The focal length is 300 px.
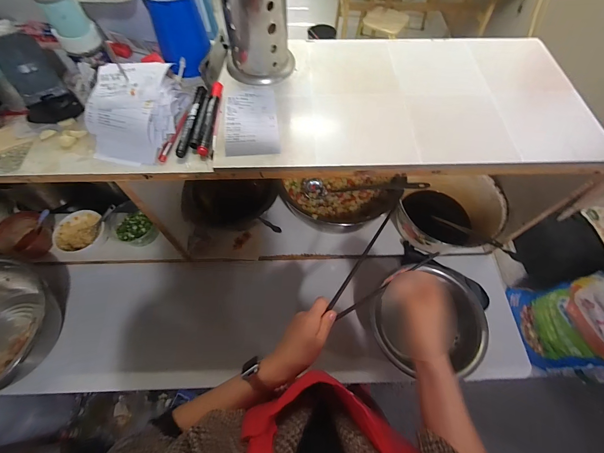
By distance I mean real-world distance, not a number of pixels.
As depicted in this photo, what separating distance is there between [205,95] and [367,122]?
269 mm

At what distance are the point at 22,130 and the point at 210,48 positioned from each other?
32.6 centimetres

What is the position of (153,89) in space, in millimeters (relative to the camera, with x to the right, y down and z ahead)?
(-207, -192, 414)

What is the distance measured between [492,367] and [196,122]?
0.792 meters

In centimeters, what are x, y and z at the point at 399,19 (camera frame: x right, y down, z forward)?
(73.3, -155.7, 223.1)

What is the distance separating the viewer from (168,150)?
0.443 m

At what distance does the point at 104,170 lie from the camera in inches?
17.10

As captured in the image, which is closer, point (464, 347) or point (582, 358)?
point (464, 347)

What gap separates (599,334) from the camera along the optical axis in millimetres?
1100

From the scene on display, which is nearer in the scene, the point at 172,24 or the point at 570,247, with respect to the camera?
the point at 172,24

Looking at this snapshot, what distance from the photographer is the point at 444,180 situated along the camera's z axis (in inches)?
29.61

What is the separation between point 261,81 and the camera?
1.722 feet

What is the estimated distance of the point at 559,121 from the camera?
508mm

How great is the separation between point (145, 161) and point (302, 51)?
0.350m

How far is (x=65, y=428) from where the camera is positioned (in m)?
1.080

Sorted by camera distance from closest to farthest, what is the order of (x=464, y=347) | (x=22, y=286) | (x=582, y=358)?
(x=464, y=347) < (x=22, y=286) < (x=582, y=358)

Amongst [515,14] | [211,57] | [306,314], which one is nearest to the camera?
[306,314]

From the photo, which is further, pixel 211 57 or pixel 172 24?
pixel 211 57

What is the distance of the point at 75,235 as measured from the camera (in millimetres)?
708

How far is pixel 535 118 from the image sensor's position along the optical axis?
531mm

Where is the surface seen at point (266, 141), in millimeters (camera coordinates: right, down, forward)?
(-52, -124, 431)

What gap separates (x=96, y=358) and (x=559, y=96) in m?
1.060

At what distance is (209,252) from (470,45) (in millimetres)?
708
